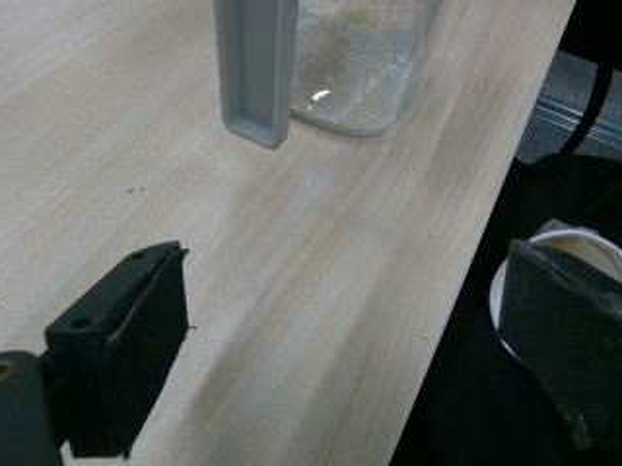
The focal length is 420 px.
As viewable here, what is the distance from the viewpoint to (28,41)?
0.192 m

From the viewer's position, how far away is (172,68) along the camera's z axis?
0.619ft

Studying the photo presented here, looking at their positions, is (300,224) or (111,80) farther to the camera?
(111,80)

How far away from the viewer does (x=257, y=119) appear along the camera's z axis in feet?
0.442

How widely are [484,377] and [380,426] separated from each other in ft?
0.275

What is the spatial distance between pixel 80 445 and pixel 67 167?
119mm

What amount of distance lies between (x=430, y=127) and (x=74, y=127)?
5.74 inches

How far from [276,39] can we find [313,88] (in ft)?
0.237

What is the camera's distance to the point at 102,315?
0.066 meters

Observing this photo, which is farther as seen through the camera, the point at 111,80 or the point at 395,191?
the point at 111,80

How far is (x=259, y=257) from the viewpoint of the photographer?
0.466 ft

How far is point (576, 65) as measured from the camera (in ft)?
3.758

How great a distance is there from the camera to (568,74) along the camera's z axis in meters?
1.123

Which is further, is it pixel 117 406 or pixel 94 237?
pixel 94 237

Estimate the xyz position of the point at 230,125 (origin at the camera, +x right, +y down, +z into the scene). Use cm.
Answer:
(-2.6, -3.5, 13.7)

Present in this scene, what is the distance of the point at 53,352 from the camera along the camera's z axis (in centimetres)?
6.3

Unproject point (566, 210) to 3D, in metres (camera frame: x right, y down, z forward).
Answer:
(0.165, -0.014, 0.272)
